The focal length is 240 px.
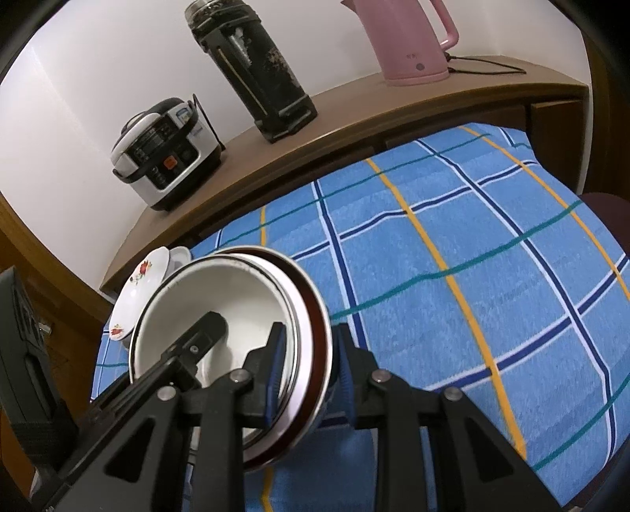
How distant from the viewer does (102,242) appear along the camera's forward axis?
0.509 metres

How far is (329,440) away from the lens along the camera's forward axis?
12.7cm

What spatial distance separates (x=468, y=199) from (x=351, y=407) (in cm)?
21.2

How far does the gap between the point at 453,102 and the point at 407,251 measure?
0.284m

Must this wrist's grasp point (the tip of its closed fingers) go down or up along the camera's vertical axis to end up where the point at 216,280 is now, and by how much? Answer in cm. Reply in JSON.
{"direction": "up", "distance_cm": 3.0}

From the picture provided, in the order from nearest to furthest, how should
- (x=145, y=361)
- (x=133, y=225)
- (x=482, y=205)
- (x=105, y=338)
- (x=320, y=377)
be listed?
(x=320, y=377) < (x=145, y=361) < (x=482, y=205) < (x=105, y=338) < (x=133, y=225)

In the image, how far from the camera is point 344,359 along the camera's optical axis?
3.60 inches

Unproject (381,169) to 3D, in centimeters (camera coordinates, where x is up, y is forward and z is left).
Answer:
(12.1, 26.5, -8.9)

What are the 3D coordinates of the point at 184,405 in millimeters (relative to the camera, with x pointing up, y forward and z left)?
(-47, 66, 42)

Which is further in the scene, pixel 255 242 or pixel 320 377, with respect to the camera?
pixel 255 242

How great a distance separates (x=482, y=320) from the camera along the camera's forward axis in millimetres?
125

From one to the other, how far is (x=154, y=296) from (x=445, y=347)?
18.6 centimetres

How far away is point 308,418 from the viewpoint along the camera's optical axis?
0.083 m

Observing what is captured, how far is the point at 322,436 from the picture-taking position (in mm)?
130

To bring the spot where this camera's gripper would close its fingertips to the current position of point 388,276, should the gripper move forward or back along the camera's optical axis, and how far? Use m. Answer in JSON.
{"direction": "forward", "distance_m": 0.051}

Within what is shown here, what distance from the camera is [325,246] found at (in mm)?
232

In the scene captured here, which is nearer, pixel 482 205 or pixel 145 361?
pixel 145 361

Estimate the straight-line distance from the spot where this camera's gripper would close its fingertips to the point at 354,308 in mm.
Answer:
61

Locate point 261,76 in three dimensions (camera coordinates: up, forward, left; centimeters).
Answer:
(30.3, 28.5, 7.3)

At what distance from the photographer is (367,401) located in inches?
2.70

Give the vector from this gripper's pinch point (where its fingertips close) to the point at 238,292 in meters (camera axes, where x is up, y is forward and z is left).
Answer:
(0.023, 0.012, 0.043)

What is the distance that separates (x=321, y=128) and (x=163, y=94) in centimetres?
55.8

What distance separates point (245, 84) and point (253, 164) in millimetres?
137

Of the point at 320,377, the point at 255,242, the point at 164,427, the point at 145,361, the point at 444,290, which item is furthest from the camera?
the point at 255,242

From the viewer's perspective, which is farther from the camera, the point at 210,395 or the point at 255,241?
the point at 255,241

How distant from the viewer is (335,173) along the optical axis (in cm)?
30.5

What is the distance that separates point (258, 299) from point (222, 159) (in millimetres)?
478
